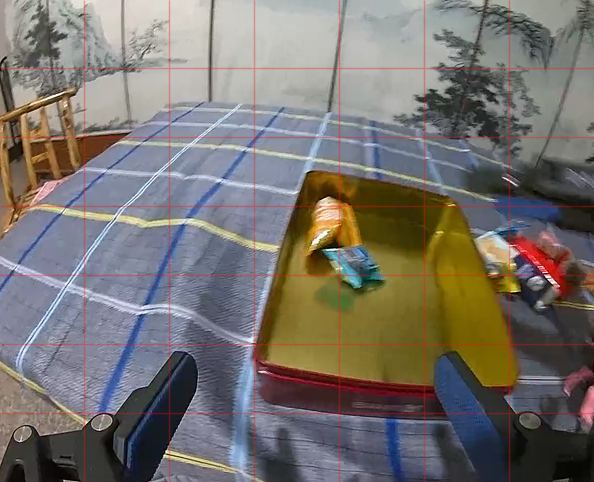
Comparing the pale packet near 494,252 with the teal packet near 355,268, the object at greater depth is the pale packet.
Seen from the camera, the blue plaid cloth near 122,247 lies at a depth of 29.9 cm.
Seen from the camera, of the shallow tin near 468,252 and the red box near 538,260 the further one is the red box.
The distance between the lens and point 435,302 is 27.3 cm.
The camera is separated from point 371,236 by 33.7 cm.
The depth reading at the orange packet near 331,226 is 29.5 cm.
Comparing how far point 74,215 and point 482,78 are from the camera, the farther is point 482,78.
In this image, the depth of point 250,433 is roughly 17.3 cm.
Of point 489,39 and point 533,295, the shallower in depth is point 533,295.
